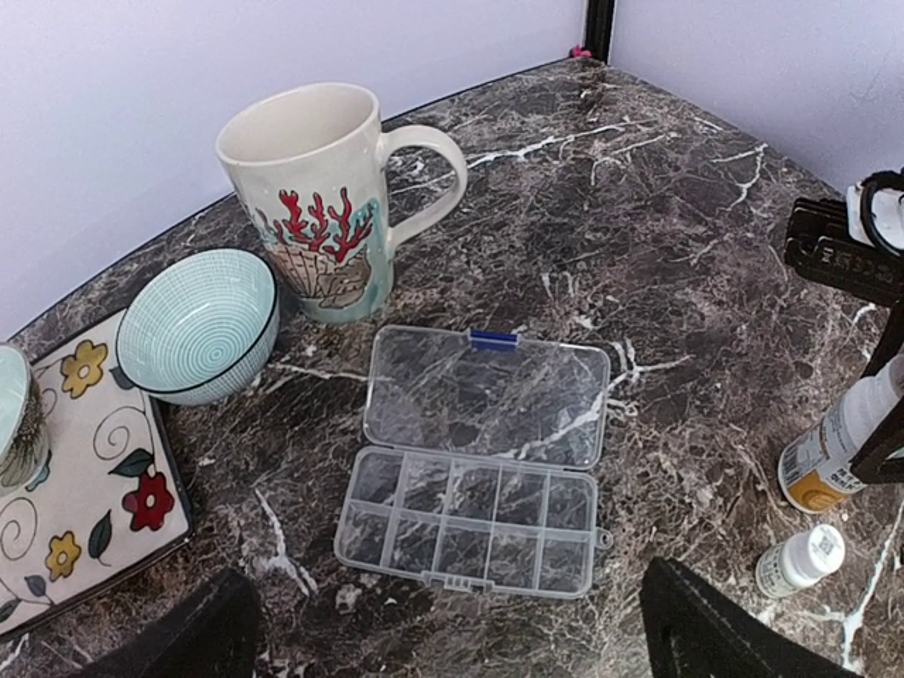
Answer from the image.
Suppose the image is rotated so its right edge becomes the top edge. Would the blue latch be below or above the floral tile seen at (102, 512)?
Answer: above
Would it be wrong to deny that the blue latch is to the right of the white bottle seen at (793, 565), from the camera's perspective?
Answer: no
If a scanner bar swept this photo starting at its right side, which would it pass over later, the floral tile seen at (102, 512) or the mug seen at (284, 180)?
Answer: the floral tile
